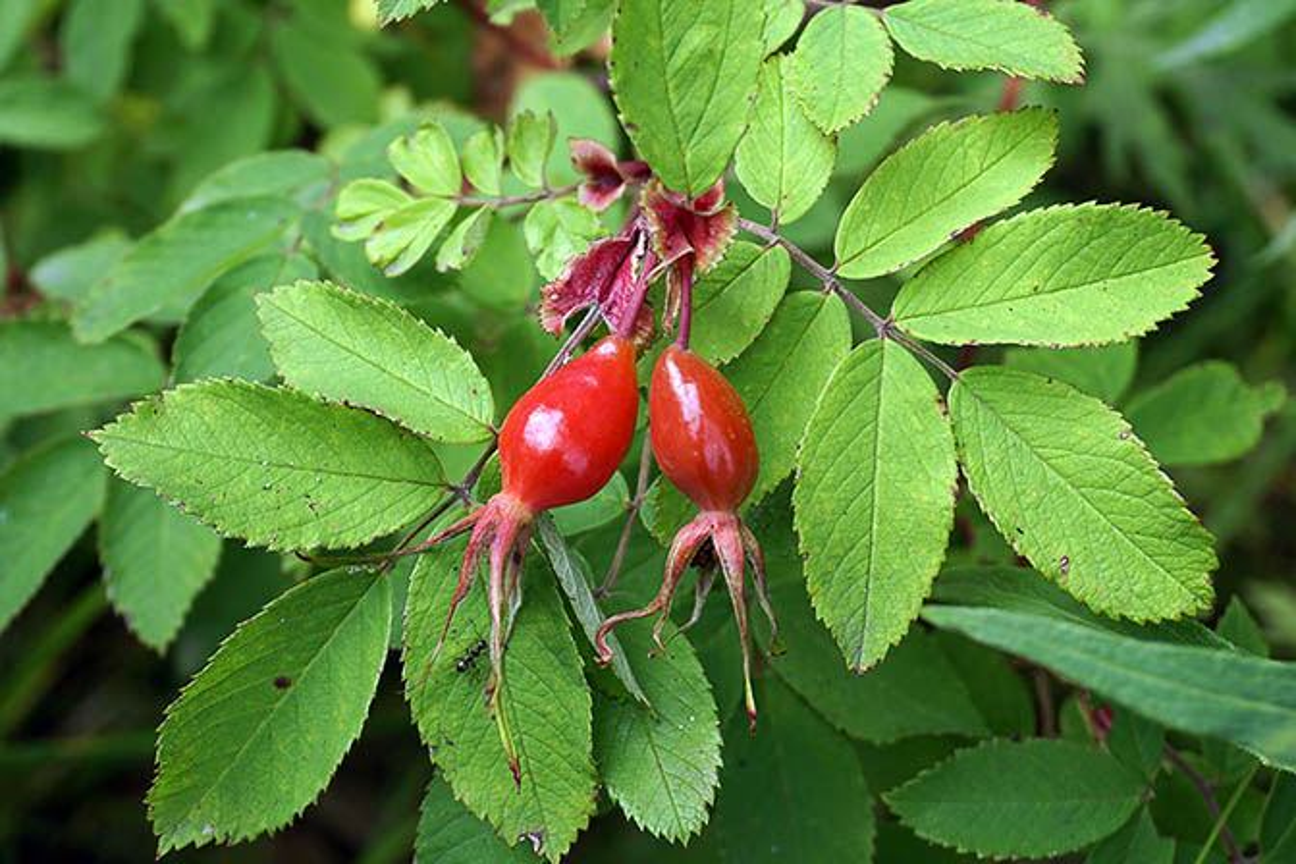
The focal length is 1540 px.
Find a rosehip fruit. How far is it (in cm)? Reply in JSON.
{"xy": [712, 485], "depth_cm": 14.7}
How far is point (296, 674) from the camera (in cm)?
15.8
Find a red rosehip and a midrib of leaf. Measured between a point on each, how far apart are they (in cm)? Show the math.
Red rosehip: pixel (542, 479), depth ≈ 14.5 cm
Midrib of leaf: pixel (267, 463), depth ≈ 15.7 cm
Offset across the image ≈ 2.9 cm
Depth offset = 15.7 − 14.5 = 1.2 cm
Total distance = √(offset across the image² + depth offset²) = √(2.9² + 1.2²) = 3.1 cm
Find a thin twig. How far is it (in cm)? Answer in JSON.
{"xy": [629, 515], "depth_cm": 17.9}
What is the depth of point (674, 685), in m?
0.16
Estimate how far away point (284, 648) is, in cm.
15.8
